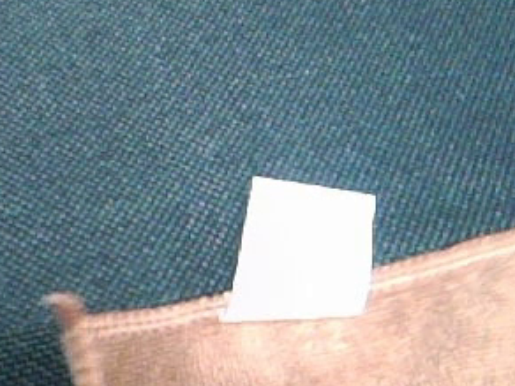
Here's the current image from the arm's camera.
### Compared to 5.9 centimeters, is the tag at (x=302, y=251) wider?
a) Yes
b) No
b)

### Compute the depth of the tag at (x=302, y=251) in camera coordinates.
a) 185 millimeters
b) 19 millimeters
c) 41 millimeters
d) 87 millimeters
a)

